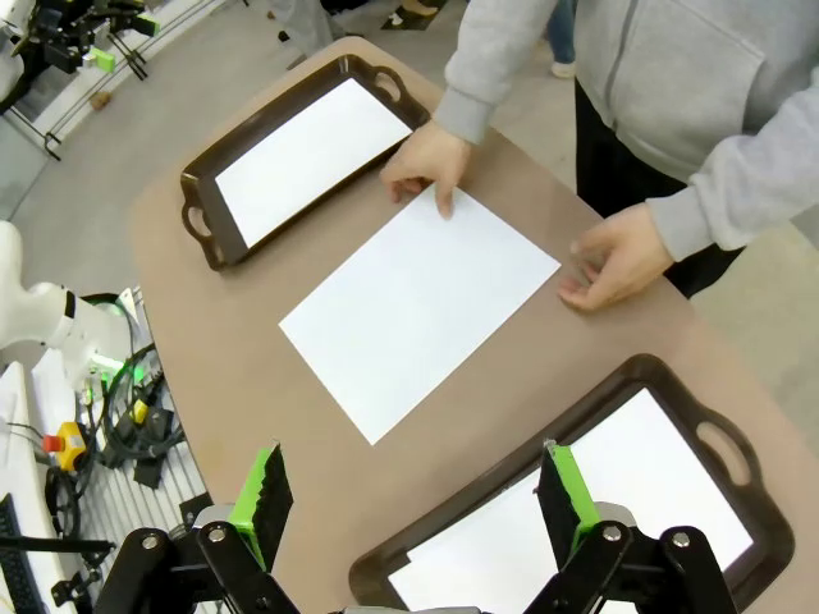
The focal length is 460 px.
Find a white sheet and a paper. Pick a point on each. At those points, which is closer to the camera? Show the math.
White sheet: at (490, 562), depth ≈ 41.1 cm
Paper: at (433, 284), depth ≈ 54.6 cm
Comparison: 41.1 < 54.6
Answer: white sheet
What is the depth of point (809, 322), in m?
1.14
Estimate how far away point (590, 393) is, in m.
0.43
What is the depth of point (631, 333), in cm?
46.1
